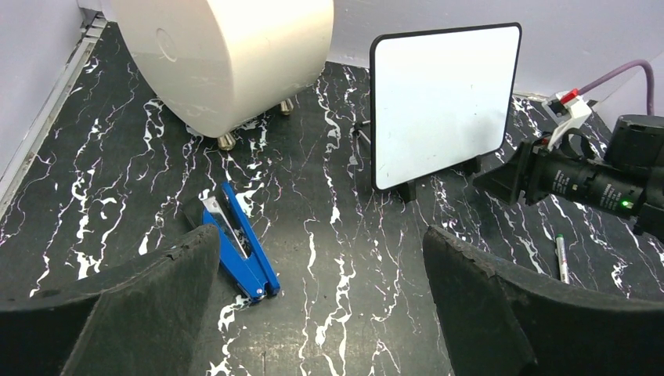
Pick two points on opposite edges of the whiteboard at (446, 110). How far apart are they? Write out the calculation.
True span: about 20.5 cm
Opposite edges: (444, 30), (448, 167)
Span in the image = sqrt((448 - 444)^2 + (167 - 30)^2) = 137 px
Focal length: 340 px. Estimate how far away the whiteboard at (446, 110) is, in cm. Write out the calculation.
Depth = focal length * true span / span in the image = 340 * 20.5 / 137 = 50.9 cm
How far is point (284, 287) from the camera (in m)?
0.401
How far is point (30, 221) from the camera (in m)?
0.371
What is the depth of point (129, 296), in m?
0.079
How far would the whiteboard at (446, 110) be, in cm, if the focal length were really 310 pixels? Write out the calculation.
Depth = focal length * true span / span in the image = 310 * 20.5 / 137 = 46.4 cm
